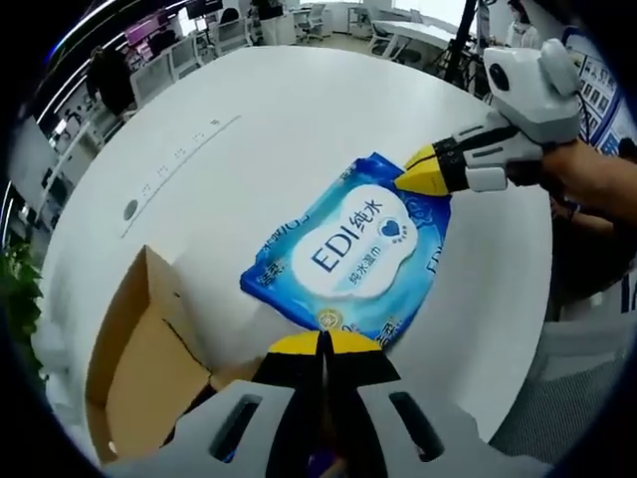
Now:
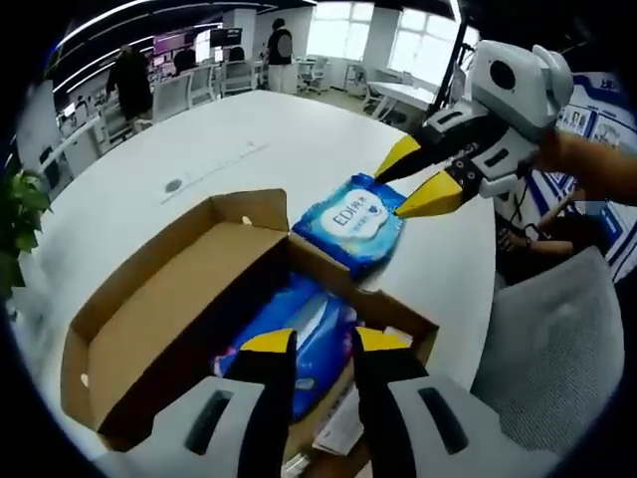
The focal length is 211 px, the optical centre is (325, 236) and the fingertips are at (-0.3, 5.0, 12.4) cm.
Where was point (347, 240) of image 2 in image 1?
[335, 303]
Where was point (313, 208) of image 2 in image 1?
[276, 237]
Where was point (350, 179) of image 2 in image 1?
[353, 167]
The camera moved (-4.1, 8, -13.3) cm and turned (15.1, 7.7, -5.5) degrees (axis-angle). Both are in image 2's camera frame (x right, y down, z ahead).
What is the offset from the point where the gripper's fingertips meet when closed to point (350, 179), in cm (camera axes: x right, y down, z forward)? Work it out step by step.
Match in image 1: (353, 167)
Lens distortion: small
Corrected for the turn = (353, 167) rotated by (-15.1, -7.7, 5.5) degrees = (327, 227)
Parallax in y = 227 - 179 = 48 px
Pixels from centre = 227 - 236 = -9 px
Depth = (focal length · move down - pixels from centre · move ahead) / parallax = (211 · 8 - (-9) · (-13.3)) / 48 = (1688 - 119.7) / 48 = 1568.3 / 48 = 32.7 cm
Right of the camera ≈ 4.0 cm
Down from the camera ≈ -9.1 cm
From the fingertips = (right, down, depth) - fingertips = (4.0, -9.1, 32.7) - (-0.3, 5.0, 12.4) = (4.3, -14.1, 20.3) cm
Between the fingers? no
